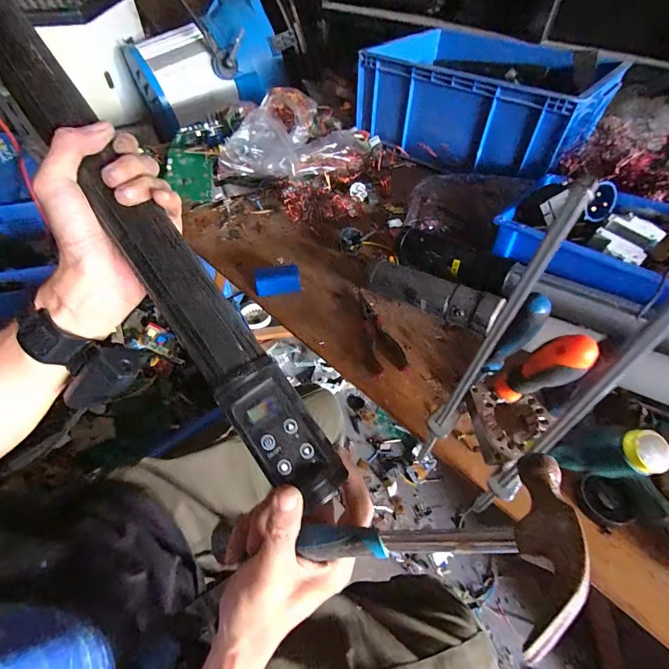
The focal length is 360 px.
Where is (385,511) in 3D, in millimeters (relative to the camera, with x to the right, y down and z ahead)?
(149, 514, 1044)

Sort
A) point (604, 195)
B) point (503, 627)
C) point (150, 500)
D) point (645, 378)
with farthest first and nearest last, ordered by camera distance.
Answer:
point (503, 627) > point (604, 195) > point (150, 500) > point (645, 378)

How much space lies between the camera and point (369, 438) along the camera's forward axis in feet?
3.887

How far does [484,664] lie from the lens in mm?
437

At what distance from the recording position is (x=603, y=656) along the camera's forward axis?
80.0 centimetres

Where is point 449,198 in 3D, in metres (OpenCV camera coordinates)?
(0.210, -0.247, 0.656)

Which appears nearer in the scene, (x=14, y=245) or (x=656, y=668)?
(x=656, y=668)

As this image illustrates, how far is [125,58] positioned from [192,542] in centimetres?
134.7

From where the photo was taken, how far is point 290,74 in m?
1.387

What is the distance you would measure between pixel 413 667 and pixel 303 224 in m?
0.651

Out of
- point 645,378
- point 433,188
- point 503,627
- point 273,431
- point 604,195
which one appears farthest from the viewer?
point 503,627

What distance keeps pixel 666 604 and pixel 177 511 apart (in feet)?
1.749

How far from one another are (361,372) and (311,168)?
0.486 metres

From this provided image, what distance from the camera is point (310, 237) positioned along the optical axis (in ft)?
2.103

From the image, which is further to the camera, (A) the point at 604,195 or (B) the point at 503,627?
(B) the point at 503,627

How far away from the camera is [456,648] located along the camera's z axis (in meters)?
0.439

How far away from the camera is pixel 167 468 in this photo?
502 millimetres

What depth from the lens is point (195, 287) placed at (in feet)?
0.824

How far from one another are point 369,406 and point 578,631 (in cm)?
75.3

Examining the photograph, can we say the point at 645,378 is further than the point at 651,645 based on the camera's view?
No

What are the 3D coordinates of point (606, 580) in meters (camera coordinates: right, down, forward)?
(0.253, 0.229, 0.335)

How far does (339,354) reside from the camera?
49.4cm

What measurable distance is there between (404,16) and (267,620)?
1.530 metres
